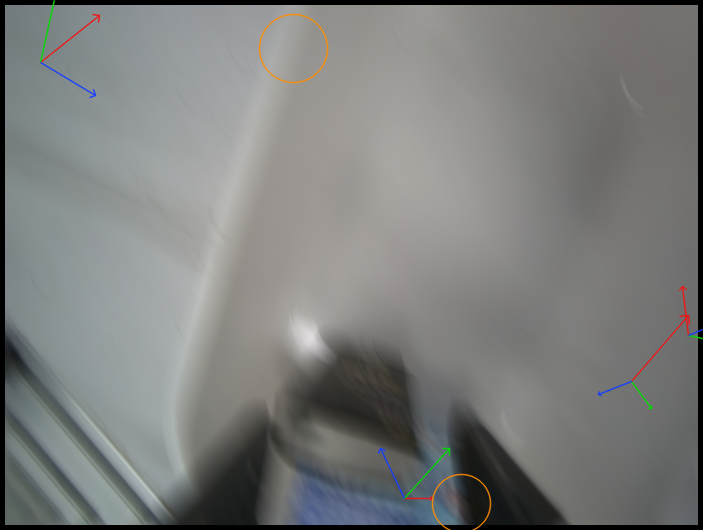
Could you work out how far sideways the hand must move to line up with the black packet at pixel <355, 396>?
left: 4 mm
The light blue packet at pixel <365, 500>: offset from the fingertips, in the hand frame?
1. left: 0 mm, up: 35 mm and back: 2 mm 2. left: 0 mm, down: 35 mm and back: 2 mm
2. left: 0 mm, down: 35 mm and back: 2 mm
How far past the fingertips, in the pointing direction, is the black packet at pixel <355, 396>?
14 mm
